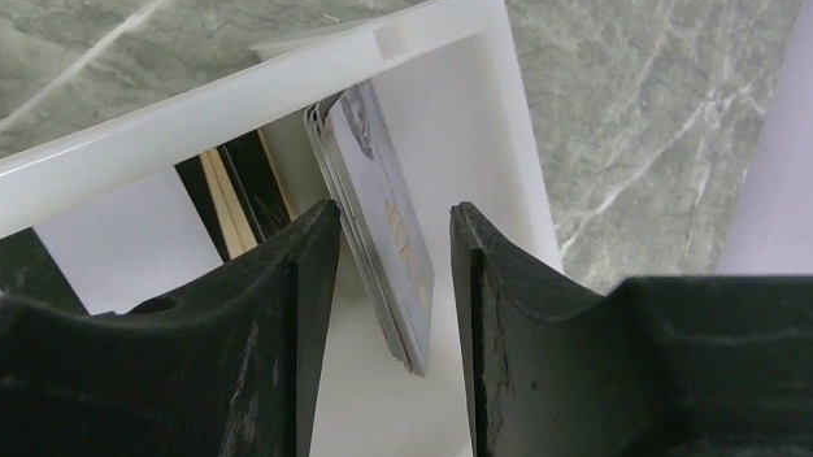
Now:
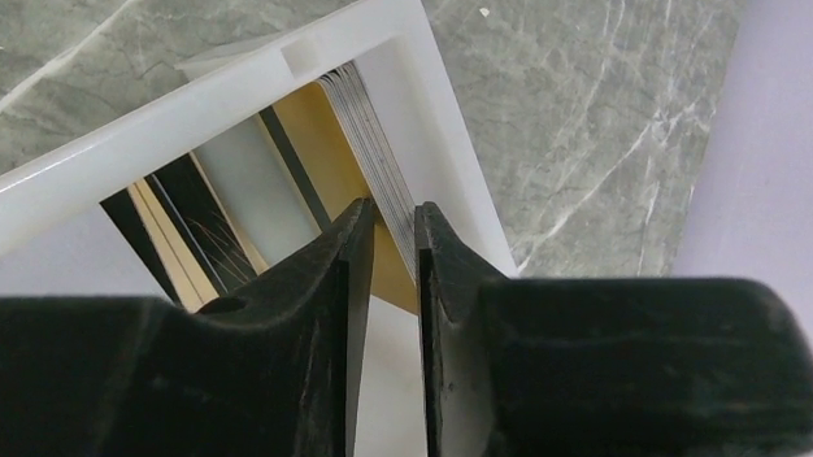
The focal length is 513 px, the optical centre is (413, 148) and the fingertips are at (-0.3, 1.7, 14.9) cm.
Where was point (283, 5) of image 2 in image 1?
out of view
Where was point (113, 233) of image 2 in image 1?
[181, 193]
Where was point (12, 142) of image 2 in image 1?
[95, 93]
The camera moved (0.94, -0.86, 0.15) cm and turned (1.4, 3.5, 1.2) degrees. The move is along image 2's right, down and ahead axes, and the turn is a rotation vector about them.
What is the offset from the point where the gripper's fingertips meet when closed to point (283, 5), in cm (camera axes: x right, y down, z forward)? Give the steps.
In image 1: out of view, so can't triangulate
Depth ≈ 18.3 cm
Right of the camera = (x - centre x) × depth / focal length = (283 - 413) × 18.3 / 513 = -4.6 cm
Down from the camera = (y - centre y) × depth / focal length = (5 - 148) × 18.3 / 513 = -5.1 cm
Offset = (right, down, depth) - fingertips = (-4.6, -5.1, 18.3) - (-0.3, 1.7, 14.9) = (-4.3, -6.8, 3.4) cm
Would the fingertips close on that exact spot? no
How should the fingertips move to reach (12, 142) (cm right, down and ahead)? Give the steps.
In image 1: (95, 93)
Lens distortion: small
Corrected for the turn = (95, 93) rotated by (-1.4, -3.5, -1.2) degrees = (50, 111)
Disparity in x = 50 - 12 = 38 px
Pixels from centre = 50 - 413 = -363 px
Depth = (focal length × move right - pixels from centre × move ahead) / disparity = (513 × 0.94 - (-363) × 0.15) / 38 = (482.22 - (-54.45)) / 38 = 536.67 / 38 = 14.1 cm
Right of the camera ≈ -11.2 cm
Down from the camera ≈ -0.2 cm
Offset = (right, down, depth) - fingertips = (-11.2, -0.2, 14.1) - (-0.3, 1.7, 14.9) = (-10.9, -1.9, -0.8) cm
Would the fingertips close on that exact spot? no
